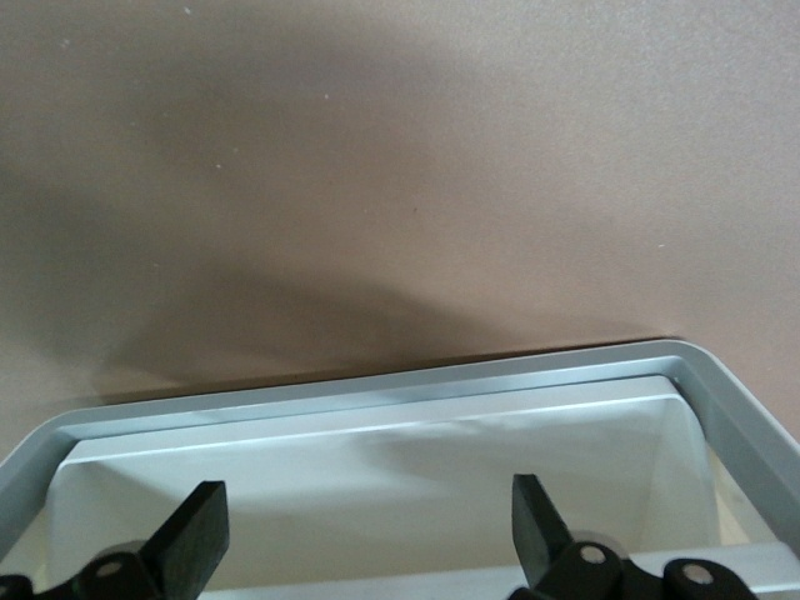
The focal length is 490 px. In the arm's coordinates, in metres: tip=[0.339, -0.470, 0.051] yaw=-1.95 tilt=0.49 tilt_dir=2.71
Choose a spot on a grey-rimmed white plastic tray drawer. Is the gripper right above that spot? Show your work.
Grey-rimmed white plastic tray drawer: at (375, 406)
Going straight down, the gripper lands at: (380, 394)
Offset right in the picture ~ -0.003 m
Offset up in the picture ~ -0.006 m
Picture right, in the arm's axes = (cos(yaw), sin(yaw)) = (cos(-1.95), sin(-1.95)) = (-0.370, -0.929)
Picture up, in the arm's axes = (-sin(yaw), cos(yaw)) = (0.929, -0.370)
Move = offset right * picture right + offset up * picture up = -0.003 * (-0.370, -0.929) + (-0.006) * (0.929, -0.370) = (-0.004, 0.005) m
Target = tip + move = (0.339, -0.470) + (-0.004, 0.005) = (0.335, -0.465) m
Length of the move = sqrt((-0.004)**2 + 0.005**2) = 0.006 m
Lined up (within 0.02 m)? 0.006 < 0.02, so yes
